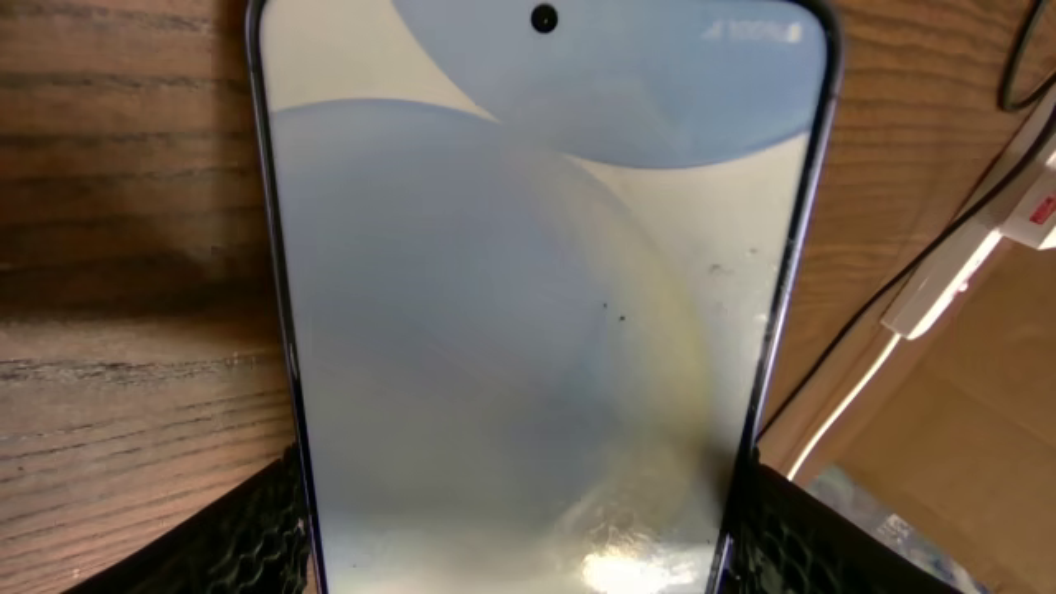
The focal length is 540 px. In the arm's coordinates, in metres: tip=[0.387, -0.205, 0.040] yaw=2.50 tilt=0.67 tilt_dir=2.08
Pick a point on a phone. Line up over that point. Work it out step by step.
Phone: at (540, 159)
Where the gripper would land: (523, 487)
Error right in the picture ≈ 0.008 m
Error up in the picture ≈ 0.057 m
Picture right, in the arm's axes = (cos(yaw), sin(yaw)) = (cos(2.50), sin(2.50)) = (-0.801, 0.598)
Picture up, in the arm's axes = (-sin(yaw), cos(yaw)) = (-0.598, -0.801)
Move = error right × picture right + error up × picture up = 0.008 × (-0.801, 0.598) + 0.057 × (-0.598, -0.801) = (-0.040, -0.041) m
Goal = tip + move = (0.387, -0.205) + (-0.040, -0.041) = (0.347, -0.246) m
Distance to move = √((-0.040)² + (-0.041)²) = 0.057 m
Lined up before the move (within 0.02 m)? 0.057 ≥ 0.02, so no
